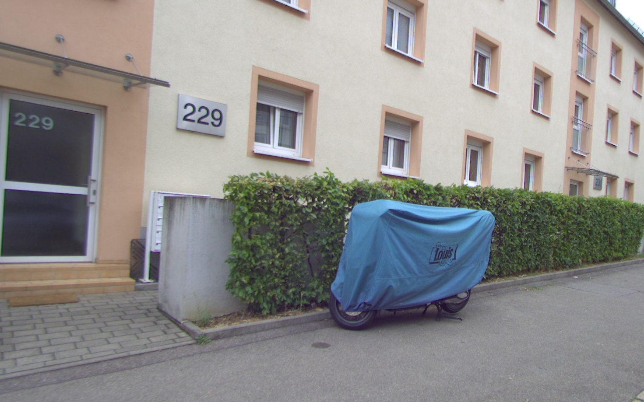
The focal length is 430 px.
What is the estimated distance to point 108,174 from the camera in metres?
6.22

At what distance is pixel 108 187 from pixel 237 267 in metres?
2.80

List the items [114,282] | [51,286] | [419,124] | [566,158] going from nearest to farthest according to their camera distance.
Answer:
[51,286] → [114,282] → [419,124] → [566,158]

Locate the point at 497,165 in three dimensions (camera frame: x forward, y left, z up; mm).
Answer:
(11911, -4959, 969)

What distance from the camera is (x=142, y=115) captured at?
646 cm

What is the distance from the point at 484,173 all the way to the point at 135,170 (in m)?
9.02

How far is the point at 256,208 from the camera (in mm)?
4718

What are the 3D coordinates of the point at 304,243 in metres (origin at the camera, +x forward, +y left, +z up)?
(5.02, 0.20, -0.48)

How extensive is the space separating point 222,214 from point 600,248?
9313 mm

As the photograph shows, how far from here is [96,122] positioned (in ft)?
20.6

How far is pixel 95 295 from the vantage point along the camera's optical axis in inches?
217

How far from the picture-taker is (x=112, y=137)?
6244 millimetres

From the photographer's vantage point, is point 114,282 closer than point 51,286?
No

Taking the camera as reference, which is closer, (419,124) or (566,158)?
(419,124)

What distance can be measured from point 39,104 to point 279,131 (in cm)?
379

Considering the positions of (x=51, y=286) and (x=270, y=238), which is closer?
(x=270, y=238)

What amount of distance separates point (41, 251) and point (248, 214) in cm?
326

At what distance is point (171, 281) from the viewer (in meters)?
4.80

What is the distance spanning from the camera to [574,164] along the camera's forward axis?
48.6 feet

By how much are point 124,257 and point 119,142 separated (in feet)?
5.08

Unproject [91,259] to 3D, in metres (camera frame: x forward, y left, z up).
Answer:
(6.21, 3.15, -0.77)

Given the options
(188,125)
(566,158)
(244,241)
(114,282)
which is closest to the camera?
(244,241)

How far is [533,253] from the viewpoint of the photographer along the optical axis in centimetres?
797
